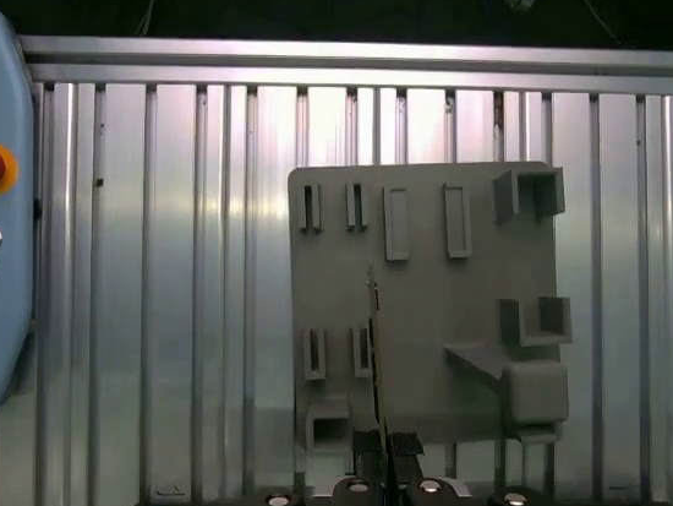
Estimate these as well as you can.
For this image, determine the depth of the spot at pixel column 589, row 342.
about 14.9 inches
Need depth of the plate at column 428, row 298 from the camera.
about 14.7 inches
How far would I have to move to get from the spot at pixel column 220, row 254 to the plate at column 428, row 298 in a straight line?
about 6.5 inches
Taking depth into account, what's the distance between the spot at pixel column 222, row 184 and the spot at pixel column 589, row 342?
about 12.6 inches
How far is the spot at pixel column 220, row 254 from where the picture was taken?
about 15.1 inches
